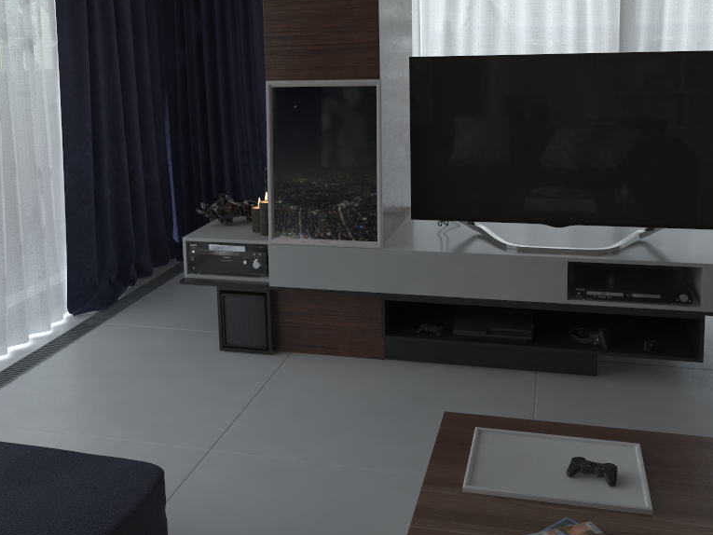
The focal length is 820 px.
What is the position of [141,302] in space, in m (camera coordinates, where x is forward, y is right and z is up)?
(4.45, -1.16, -0.19)

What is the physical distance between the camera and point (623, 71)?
323 centimetres

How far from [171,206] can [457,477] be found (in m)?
3.56

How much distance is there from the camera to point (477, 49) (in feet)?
15.3

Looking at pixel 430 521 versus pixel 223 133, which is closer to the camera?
pixel 430 521

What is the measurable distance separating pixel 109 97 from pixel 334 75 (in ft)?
5.34

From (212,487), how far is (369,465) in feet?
1.67

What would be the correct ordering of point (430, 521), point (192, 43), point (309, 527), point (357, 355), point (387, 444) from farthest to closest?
1. point (192, 43)
2. point (357, 355)
3. point (387, 444)
4. point (309, 527)
5. point (430, 521)

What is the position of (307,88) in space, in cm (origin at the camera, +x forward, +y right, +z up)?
(338, -21, 75)

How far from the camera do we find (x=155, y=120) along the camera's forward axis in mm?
4946

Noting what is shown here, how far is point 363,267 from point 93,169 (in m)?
1.76

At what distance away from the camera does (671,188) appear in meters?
3.31

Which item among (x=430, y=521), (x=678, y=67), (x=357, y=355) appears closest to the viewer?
(x=430, y=521)

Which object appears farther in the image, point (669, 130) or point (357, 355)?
point (357, 355)

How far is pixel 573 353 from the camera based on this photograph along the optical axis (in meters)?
3.43

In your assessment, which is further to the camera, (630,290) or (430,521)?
(630,290)

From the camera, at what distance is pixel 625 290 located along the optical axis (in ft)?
10.7

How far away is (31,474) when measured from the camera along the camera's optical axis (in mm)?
2143

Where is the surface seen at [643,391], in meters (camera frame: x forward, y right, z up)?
(3.30, 1.10, -0.47)

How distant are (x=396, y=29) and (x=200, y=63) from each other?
5.87ft

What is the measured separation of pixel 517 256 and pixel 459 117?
2.05 ft

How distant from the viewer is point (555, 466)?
207 cm

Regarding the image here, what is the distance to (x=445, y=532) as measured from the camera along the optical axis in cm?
182
